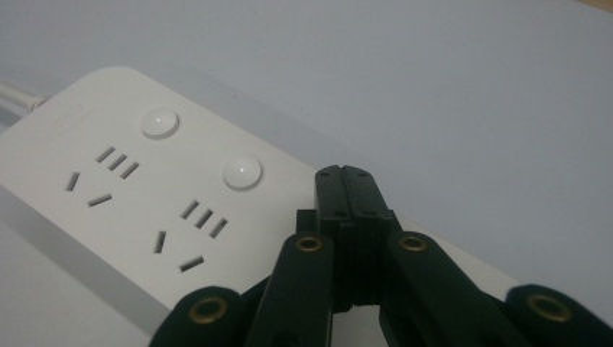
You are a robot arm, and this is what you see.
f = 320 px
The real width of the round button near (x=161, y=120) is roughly 0.015 metres.
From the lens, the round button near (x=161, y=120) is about 0.125 metres away.
